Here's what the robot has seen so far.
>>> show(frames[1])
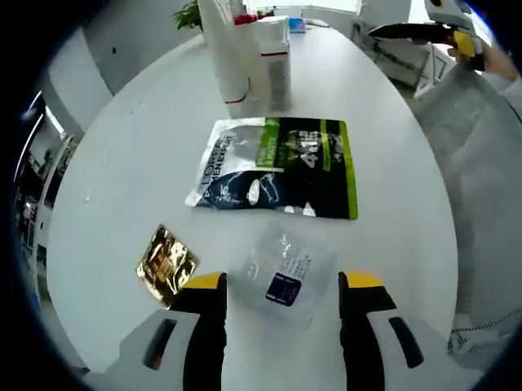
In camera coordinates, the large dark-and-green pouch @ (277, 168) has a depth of 159 millimeters.
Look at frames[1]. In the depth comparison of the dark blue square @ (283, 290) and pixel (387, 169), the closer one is the dark blue square @ (283, 290).
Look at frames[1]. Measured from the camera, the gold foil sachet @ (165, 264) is 131 millimeters away.
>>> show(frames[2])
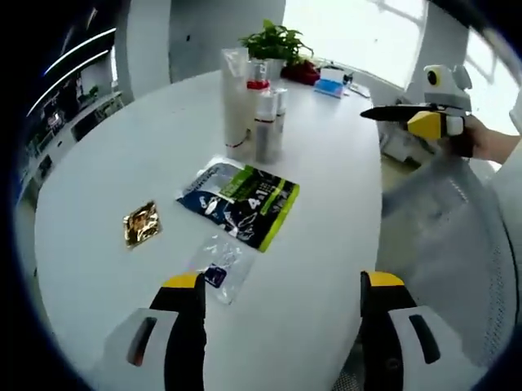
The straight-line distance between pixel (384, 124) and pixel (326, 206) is 2044 millimeters.
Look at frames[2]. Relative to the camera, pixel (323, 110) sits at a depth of 509 millimeters.
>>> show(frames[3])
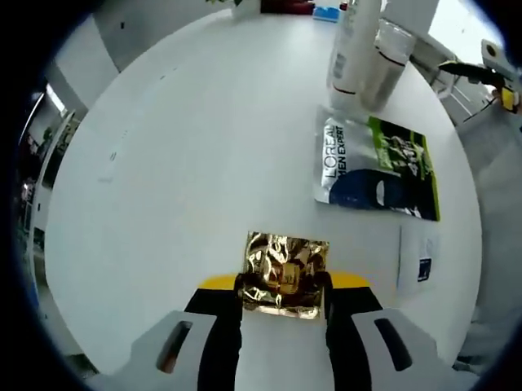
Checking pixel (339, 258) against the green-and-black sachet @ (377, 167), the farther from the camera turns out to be the green-and-black sachet @ (377, 167).
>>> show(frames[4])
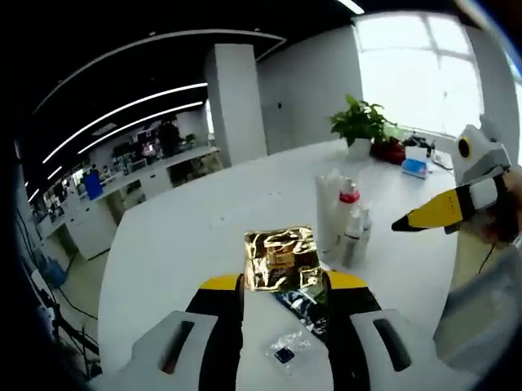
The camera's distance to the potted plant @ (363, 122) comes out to 805 millimeters.
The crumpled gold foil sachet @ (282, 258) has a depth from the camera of 131 millimeters.
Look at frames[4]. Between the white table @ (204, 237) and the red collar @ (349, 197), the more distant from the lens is the white table.
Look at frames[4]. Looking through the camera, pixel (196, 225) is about 508 millimeters away.
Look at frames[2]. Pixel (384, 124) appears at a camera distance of 1629 millimeters.
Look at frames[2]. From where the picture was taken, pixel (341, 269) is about 189 millimeters away.
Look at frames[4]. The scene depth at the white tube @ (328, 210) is 260 millimeters.
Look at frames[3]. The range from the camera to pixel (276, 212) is 140 millimeters.
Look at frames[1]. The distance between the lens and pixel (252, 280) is 125 millimeters.
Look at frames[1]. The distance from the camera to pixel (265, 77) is 153 millimeters.
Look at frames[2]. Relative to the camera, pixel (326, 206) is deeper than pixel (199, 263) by 72 millimeters.
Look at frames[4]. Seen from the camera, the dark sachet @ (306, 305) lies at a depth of 239 millimeters.
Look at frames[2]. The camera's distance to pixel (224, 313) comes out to 144 millimeters.
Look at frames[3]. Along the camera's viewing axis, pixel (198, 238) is 133 millimeters out.
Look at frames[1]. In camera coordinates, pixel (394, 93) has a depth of 223 millimeters.
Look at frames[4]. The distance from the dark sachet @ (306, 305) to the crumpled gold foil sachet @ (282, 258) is 168 millimeters.
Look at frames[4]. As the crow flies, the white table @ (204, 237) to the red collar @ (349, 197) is 387 millimeters.
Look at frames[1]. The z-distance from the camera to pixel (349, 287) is 85 millimeters.
